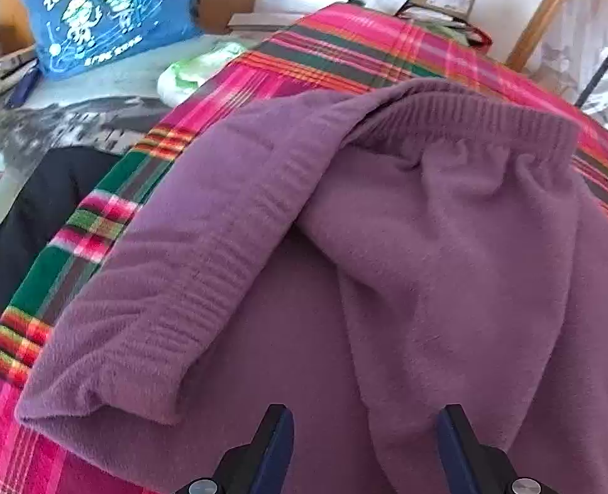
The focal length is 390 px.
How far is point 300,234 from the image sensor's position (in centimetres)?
18.5

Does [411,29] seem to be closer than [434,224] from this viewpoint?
No

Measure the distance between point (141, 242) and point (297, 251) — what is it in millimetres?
71

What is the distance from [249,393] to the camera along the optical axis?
0.451 feet

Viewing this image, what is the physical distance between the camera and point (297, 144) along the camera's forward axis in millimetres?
175

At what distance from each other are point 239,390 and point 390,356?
59mm

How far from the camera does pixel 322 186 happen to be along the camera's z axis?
175 mm

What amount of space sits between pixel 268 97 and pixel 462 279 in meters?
0.206

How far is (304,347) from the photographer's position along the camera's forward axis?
0.153 meters

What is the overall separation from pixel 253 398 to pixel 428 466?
6.9 centimetres

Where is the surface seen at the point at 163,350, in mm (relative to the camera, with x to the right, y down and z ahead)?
(-46, 31, 117)

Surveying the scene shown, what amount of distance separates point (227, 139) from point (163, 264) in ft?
0.229

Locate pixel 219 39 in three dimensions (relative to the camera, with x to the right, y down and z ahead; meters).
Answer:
(-0.165, -0.377, 0.622)

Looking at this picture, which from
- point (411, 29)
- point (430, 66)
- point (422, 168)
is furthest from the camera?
point (411, 29)

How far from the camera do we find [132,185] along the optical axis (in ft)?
0.654

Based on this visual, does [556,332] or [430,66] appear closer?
[556,332]

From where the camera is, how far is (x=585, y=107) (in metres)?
1.353

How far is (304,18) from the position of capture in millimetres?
411

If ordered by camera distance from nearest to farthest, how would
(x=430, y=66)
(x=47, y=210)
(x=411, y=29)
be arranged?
(x=47, y=210) < (x=430, y=66) < (x=411, y=29)

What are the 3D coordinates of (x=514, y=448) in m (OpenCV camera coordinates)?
(0.077, 0.074, 0.114)

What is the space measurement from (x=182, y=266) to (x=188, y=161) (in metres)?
0.056

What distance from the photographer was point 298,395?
0.140m
